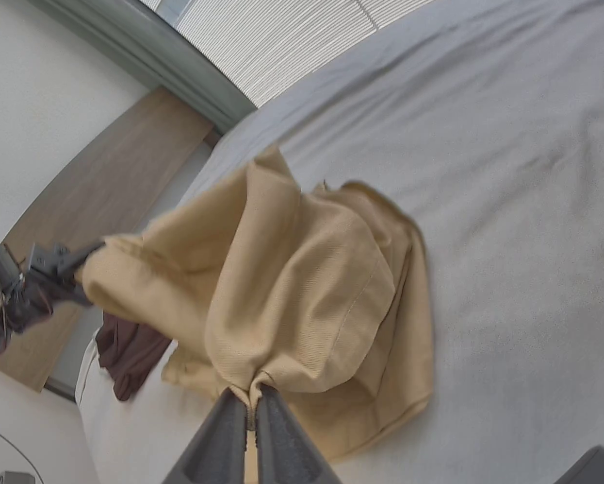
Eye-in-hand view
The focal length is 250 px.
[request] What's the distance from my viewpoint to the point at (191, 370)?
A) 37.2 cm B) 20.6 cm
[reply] B) 20.6 cm
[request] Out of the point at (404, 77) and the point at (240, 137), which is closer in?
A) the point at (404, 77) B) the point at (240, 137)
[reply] A) the point at (404, 77)
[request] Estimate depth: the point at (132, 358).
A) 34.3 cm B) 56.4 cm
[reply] A) 34.3 cm
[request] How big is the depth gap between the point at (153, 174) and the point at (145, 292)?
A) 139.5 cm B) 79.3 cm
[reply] B) 79.3 cm
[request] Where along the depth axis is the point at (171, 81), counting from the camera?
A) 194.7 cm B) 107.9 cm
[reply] B) 107.9 cm
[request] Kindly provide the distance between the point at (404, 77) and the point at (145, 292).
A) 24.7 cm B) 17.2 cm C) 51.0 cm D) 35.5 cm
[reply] C) 51.0 cm
